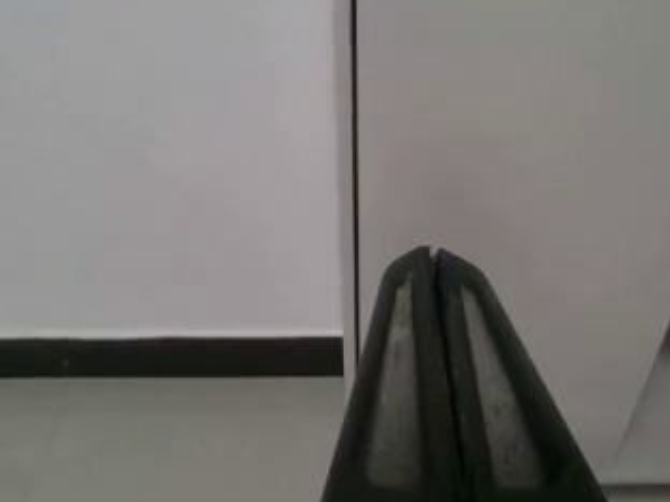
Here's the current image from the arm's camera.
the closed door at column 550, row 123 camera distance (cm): 43.0
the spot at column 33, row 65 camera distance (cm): 71.8
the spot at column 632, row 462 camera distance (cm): 69.4
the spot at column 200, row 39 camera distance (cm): 69.7
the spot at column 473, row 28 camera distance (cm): 39.4
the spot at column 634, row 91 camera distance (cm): 41.8
